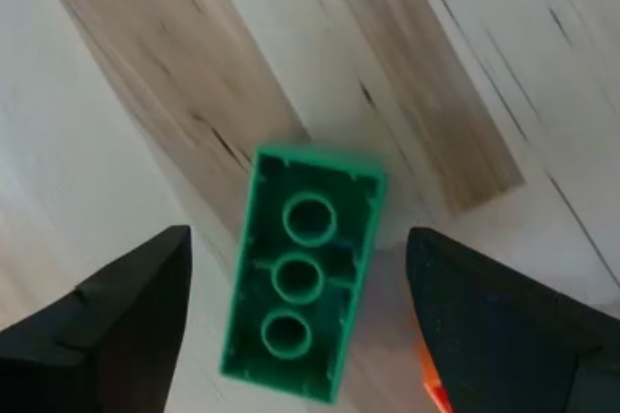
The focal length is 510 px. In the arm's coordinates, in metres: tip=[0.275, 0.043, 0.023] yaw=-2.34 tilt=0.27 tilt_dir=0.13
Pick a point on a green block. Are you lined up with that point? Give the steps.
Green block: at (297, 275)
Where the gripper would land: (316, 234)
Offset right in the picture: about -0.004 m
Offset up in the picture: about -0.013 m
Picture right, in the arm's axes = (cos(yaw), sin(yaw)) = (cos(-2.34), sin(-2.34)) = (-0.696, -0.718)
Picture up, in the arm's axes = (-sin(yaw), cos(yaw)) = (0.718, -0.696)
Move = offset right * picture right + offset up * picture up = -0.004 * (-0.696, -0.718) + (-0.013) * (0.718, -0.696) = (-0.007, 0.012) m
New position = tip + move = (0.275, 0.043) + (-0.007, 0.012) = (0.268, 0.055) m
Length of the move = sqrt((-0.007)^2 + 0.012^2) = 0.014 m
Lined up (within 0.02 m)? 0.014 < 0.02, so yes
